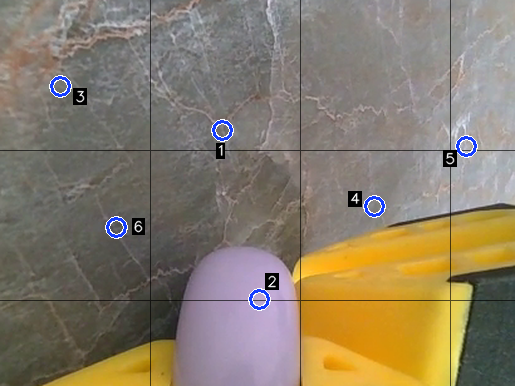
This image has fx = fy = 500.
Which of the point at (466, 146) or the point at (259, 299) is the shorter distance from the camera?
Checking the point at (466, 146) against the point at (259, 299), the one with less depth is the point at (259, 299).

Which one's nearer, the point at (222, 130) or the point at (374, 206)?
Between the point at (222, 130) and the point at (374, 206), the one more in the foreground is the point at (222, 130).

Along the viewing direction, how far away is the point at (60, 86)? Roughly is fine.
The distance from the camera to the point at (60, 86) is 8cm.

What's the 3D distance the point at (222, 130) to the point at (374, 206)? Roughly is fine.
The straight-line distance between the point at (222, 130) and the point at (374, 206) is 8cm.

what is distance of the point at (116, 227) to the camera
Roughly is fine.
The z-distance from the camera to the point at (116, 227) is 9cm.

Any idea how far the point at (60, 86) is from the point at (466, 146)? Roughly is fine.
The straight-line distance between the point at (60, 86) and the point at (466, 146) is 21cm.

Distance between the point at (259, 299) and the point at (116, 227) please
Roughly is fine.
distance from the point at (259, 299) to the point at (116, 227) is roughly 3cm

